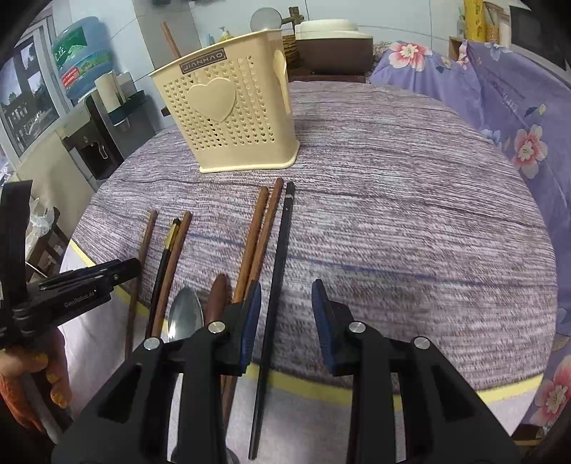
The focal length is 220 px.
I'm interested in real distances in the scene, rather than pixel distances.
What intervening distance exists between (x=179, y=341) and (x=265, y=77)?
204 mm

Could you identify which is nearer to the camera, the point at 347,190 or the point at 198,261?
the point at 198,261

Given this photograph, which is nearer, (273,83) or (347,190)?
(273,83)

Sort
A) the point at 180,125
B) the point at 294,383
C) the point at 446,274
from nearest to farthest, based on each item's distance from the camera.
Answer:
the point at 294,383, the point at 446,274, the point at 180,125

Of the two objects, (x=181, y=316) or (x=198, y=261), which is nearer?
(x=181, y=316)

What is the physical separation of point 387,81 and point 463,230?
55.9 centimetres

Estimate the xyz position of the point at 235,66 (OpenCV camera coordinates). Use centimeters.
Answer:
(-4.6, -14.8, 15.4)

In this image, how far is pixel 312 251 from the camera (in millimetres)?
172

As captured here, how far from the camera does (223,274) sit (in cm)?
16.6

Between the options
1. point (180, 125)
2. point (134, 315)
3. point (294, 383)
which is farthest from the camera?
point (180, 125)

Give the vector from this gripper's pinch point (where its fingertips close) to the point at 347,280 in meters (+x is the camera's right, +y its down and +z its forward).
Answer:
(0.042, -0.001, 0.021)

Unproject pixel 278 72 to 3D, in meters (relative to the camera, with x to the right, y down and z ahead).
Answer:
(-0.008, -0.151, 0.170)

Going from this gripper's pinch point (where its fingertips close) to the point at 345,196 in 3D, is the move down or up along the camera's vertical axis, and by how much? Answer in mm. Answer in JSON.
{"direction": "up", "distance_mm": 69}

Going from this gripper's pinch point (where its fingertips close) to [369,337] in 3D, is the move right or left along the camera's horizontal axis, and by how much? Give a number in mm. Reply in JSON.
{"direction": "right", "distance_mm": 30}

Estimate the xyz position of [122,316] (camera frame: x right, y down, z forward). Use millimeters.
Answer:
(-162, 86, 160)

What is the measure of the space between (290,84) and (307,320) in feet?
1.82

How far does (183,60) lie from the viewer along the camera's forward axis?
14.7 centimetres

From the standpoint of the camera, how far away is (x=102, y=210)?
28.6 centimetres

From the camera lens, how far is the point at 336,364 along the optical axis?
64 mm

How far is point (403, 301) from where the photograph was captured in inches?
5.15

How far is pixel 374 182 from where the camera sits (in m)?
0.20

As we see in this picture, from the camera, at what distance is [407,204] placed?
0.594 feet

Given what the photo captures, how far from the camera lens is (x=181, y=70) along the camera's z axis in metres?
0.16

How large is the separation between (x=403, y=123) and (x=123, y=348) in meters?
0.45

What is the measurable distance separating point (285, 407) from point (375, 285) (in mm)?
104

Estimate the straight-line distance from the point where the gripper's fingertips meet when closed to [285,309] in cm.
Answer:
2.5

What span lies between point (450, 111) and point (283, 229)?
395 millimetres
